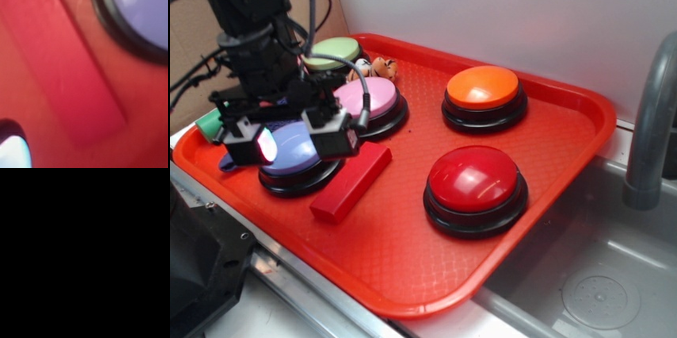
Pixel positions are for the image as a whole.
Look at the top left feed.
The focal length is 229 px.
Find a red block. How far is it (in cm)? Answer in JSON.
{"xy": [55, 50], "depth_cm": 10.7}
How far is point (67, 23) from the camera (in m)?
0.11
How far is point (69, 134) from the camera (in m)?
0.11
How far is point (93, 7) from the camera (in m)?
0.11
